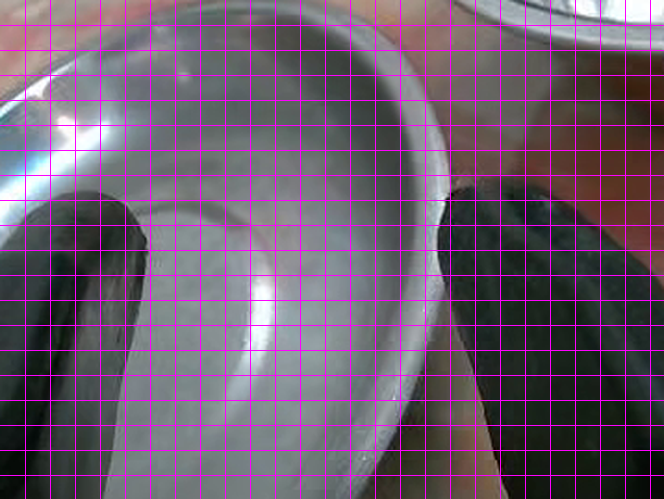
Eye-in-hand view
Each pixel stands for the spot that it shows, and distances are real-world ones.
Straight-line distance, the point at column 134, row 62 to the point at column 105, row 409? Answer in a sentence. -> The estimated distance from the point at column 105, row 409 to the point at column 134, row 62 is 16 centimeters.
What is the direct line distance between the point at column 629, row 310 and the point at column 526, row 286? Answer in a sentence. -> Taking depth into account, the point at column 629, row 310 and the point at column 526, row 286 are 1 centimeter apart.
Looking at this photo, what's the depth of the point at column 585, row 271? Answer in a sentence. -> The z-distance from the camera to the point at column 585, row 271 is 7 centimeters.
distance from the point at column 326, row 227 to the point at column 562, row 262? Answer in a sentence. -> The Euclidean distance from the point at column 326, row 227 to the point at column 562, row 262 measures 10 centimeters.
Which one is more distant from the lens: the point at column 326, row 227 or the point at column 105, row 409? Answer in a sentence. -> Comparing the point at column 326, row 227 with the point at column 105, row 409, the object at greater depth is the point at column 326, row 227.
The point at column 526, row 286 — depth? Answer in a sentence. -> The point at column 526, row 286 is at a depth of 7 centimeters.
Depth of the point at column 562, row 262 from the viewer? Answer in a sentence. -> The picture puts the point at column 562, row 262 at a depth of 7 centimeters.
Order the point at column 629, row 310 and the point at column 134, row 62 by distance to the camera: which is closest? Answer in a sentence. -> Between the point at column 629, row 310 and the point at column 134, row 62, the one closer to the camera is the point at column 629, row 310.
